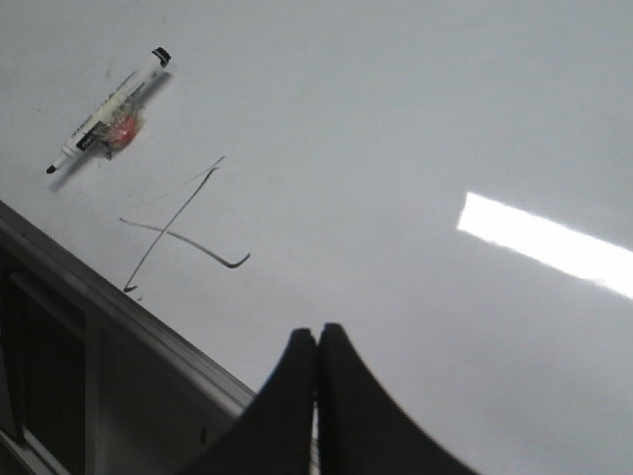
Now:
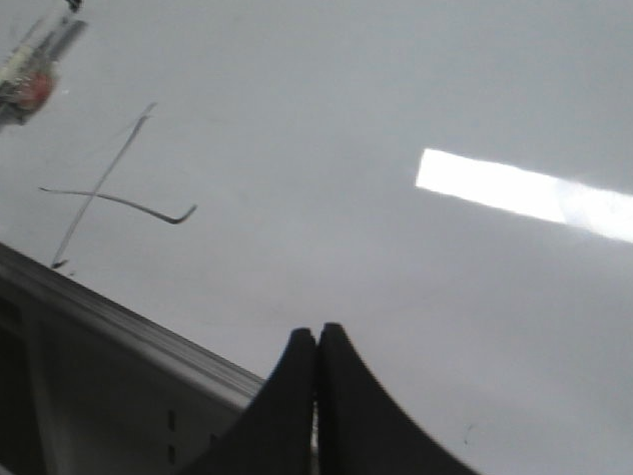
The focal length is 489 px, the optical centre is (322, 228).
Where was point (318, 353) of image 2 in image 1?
on the gripper
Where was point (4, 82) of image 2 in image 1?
[98, 122]
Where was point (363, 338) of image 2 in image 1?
hidden
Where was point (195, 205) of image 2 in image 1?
[250, 253]
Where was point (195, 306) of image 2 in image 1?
[241, 343]
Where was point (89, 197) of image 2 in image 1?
[160, 233]
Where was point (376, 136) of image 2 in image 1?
[415, 213]
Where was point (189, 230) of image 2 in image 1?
[243, 275]
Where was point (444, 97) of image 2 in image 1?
[480, 186]
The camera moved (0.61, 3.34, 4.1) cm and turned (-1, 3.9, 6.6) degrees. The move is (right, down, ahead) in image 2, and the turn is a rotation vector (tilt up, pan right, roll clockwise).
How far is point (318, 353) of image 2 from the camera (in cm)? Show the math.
Same point in image 1: it moves with the camera, so can't triangulate
Estimated depth: about 9.8 cm
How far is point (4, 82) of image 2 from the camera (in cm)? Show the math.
Same point in image 1: (98, 122)
Lens distortion: small
Without the rotation = (98, 122) rotated by (1, -3.9, -6.6) degrees = (44, 139)
Shift in y = 139 - 82 = 57 px
Pixels from centre = 139 - 228 = -89 px
Depth = (focal length * move down - pixels from centre * move ahead) / shift = (489 * 3.34 - (-89) * 4.1) / 57 = (1633.26 - (-364.9)) / 57 = 1998.16 / 57 = 35.1 cm
